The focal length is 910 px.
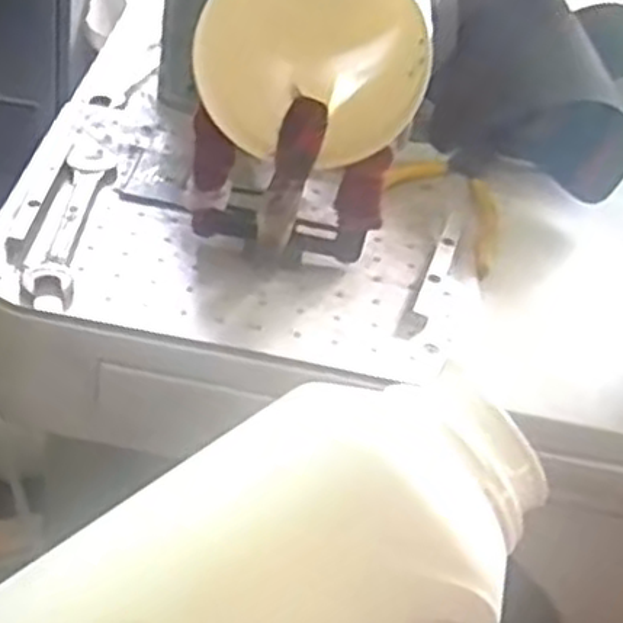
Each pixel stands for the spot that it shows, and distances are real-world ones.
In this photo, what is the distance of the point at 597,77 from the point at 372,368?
1.179 ft

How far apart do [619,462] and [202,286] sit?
11.32 inches

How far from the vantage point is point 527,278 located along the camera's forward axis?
2.338 feet

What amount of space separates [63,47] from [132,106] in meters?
0.68

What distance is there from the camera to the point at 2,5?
1.30m

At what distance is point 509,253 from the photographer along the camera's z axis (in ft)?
2.40

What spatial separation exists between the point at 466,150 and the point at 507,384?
0.29 m

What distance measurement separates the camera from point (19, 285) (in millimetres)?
582

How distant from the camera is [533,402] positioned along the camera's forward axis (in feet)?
1.98

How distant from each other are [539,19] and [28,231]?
1.555 ft

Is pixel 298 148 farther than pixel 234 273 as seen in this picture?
No

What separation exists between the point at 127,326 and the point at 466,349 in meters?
0.23

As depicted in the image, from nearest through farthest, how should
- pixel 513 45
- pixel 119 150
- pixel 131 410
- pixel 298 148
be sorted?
pixel 298 148 < pixel 131 410 < pixel 119 150 < pixel 513 45

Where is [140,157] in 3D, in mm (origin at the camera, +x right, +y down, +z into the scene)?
(-139, -124, 725)

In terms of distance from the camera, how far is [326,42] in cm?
70.1

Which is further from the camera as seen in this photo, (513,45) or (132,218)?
(513,45)

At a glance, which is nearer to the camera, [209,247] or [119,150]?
[209,247]

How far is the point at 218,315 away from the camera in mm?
595

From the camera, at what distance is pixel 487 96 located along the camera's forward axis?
827mm

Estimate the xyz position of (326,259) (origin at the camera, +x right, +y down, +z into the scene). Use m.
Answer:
(0.009, -0.037, 0.653)

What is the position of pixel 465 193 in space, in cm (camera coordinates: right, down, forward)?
(12.1, -9.4, 75.6)

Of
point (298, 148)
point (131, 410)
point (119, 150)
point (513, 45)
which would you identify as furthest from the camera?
point (513, 45)

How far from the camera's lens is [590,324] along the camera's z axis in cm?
68.0
